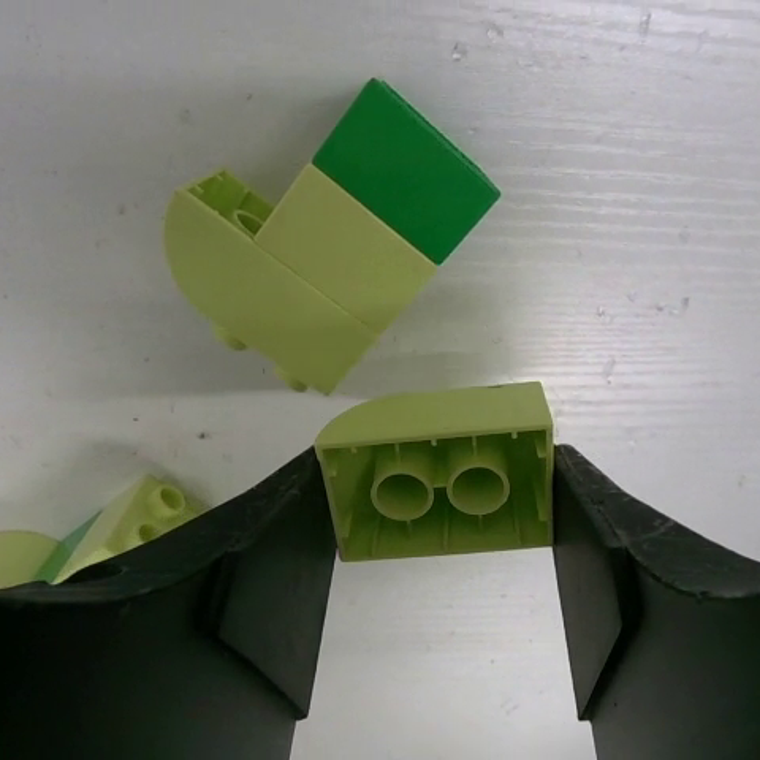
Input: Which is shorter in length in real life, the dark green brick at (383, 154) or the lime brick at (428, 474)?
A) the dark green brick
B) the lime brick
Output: A
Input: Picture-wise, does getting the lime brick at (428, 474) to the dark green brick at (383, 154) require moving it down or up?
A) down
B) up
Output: B
